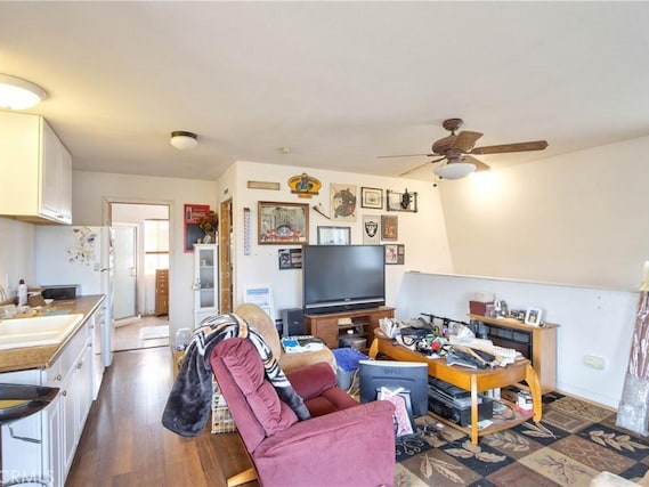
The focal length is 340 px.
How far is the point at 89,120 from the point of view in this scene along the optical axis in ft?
8.82

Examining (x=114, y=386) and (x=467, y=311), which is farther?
(x=467, y=311)

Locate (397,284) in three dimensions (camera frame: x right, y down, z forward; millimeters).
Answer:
(1108, 626, 5143)

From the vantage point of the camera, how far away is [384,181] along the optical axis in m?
5.09

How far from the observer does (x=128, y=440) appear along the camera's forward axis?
2.53 m

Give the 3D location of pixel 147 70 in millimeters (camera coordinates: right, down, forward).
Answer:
(-1033, -1011, 1951)

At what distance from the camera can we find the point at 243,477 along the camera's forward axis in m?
2.09

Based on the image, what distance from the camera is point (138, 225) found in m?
7.05

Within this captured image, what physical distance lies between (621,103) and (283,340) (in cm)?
338

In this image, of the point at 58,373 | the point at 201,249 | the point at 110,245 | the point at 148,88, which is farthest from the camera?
the point at 201,249

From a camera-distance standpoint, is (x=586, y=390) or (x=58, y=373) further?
(x=586, y=390)

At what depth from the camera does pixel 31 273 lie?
3450 millimetres

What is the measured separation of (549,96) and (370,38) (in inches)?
59.0

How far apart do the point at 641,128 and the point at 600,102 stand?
95 cm

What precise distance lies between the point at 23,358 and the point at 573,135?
440cm

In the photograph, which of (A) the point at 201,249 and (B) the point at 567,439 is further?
(A) the point at 201,249

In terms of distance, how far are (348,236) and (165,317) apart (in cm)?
455

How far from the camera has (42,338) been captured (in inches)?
79.0

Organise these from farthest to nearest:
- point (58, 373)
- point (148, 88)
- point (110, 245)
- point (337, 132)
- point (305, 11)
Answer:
point (110, 245) > point (337, 132) > point (148, 88) > point (58, 373) > point (305, 11)

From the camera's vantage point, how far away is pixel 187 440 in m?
2.53

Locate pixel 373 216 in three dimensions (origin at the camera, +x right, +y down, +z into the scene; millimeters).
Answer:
(723, -404, 5000)

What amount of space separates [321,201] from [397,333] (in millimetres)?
2055

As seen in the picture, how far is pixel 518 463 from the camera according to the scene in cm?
226
